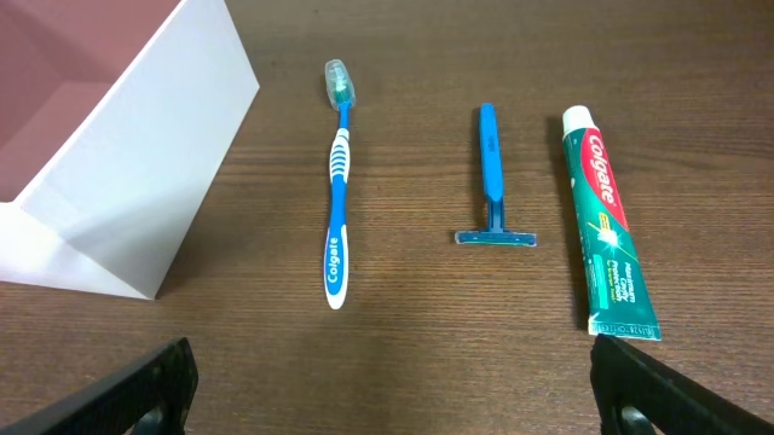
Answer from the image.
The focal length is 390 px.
Is the fingertip distance to the toothbrush located at (340, 86) shorter than 9.4 cm?
Nope
Is the fingertip distance to the toothpaste tube located at (622, 315) shorter than 23 cm?
Yep
Is the fingertip distance to the blue razor located at (496, 236) shorter than 20 cm?
Yep
